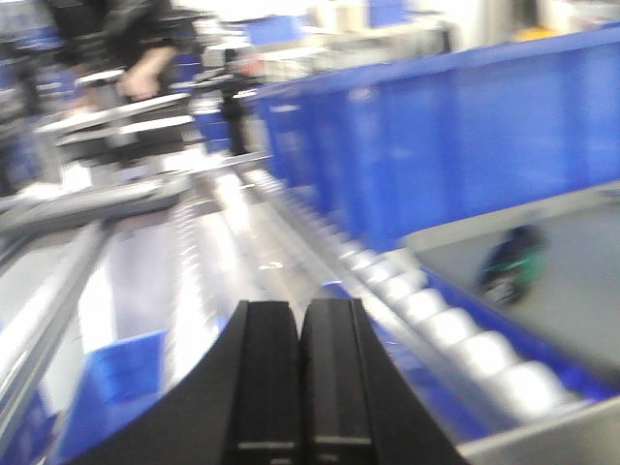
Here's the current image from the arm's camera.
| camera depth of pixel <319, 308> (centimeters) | 10.4 |
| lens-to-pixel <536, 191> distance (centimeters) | 46.9 |
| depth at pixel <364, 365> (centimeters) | 8.6 |
